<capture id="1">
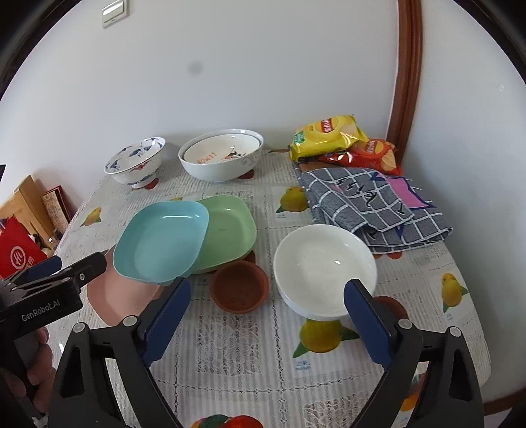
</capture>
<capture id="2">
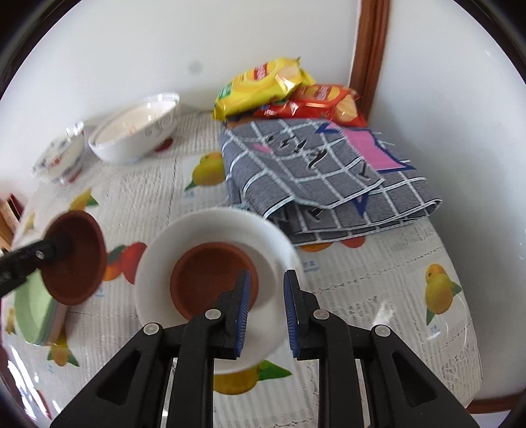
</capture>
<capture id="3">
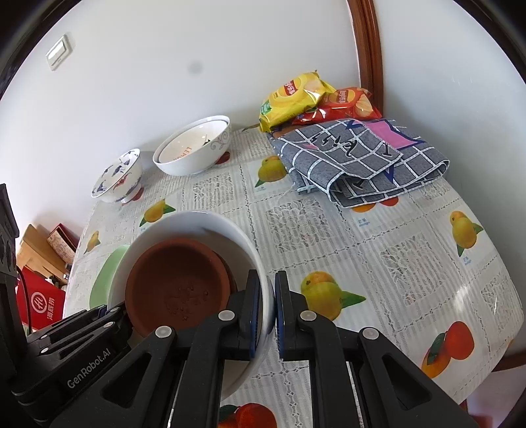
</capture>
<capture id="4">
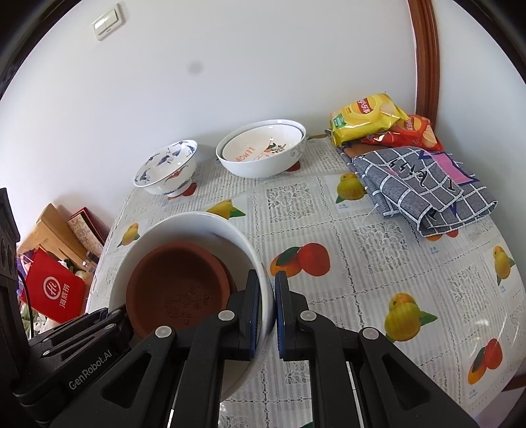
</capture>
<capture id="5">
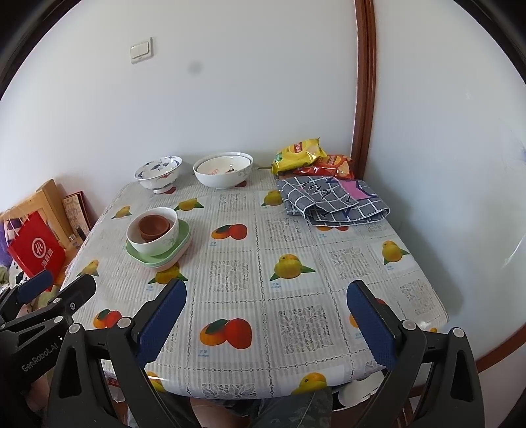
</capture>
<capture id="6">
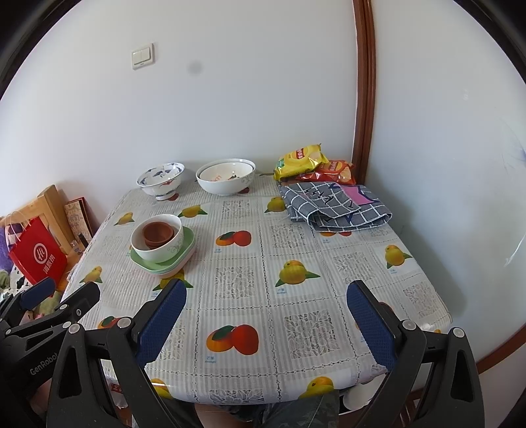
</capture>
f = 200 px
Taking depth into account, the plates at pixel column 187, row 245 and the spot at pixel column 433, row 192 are 64.5 centimetres apart.
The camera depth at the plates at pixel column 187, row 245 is 40.2 centimetres.
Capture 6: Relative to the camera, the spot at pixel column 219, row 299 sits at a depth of 33.7 centimetres.
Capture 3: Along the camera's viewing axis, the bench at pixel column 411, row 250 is 20.8 centimetres out.
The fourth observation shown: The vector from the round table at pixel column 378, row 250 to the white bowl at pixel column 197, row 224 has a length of 24.5 centimetres.
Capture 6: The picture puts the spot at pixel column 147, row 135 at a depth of 61.6 centimetres.
